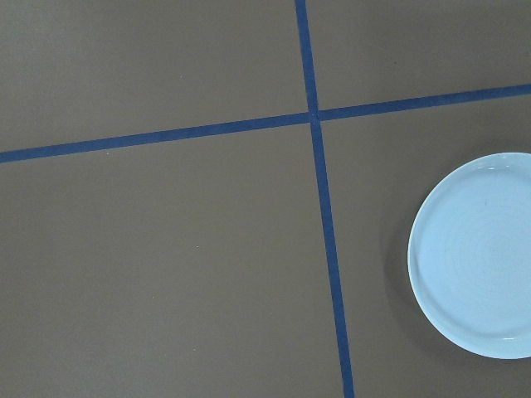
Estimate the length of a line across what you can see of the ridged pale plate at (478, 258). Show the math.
Actual span ≈ 17.7 cm
Edges: (469, 162), (469, 351)
Apparent span = 351 - 162 = 189 px
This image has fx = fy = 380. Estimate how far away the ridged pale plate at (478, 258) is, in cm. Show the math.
Distance = focal length * actual span / apparent span = 380 * 17.7 / 189 = 35.6 cm
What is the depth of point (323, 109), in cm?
35.9
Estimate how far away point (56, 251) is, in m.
0.375
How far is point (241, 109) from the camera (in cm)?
36.2
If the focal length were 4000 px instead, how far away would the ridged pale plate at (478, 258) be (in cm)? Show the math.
Distance = focal length * actual span / apparent span = 4000 * 17.7 / 189 = 374.6 cm
